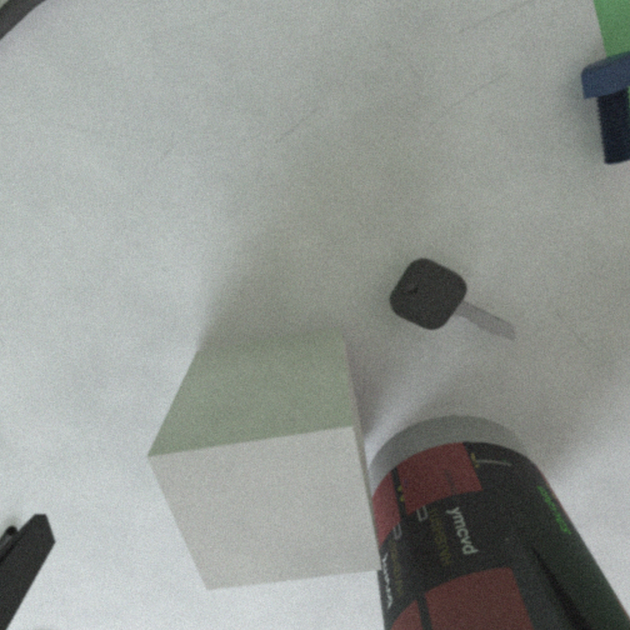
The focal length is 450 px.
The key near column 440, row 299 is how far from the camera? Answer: Looks like 6.0 in.
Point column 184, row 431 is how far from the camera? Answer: Looks like 4.9 in.
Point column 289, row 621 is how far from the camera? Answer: Looks like 9.3 in.
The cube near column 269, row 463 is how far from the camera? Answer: Looks like 4.7 in.
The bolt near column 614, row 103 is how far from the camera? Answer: Looks like 4.8 in.
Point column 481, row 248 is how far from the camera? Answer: Looks like 5.9 in.
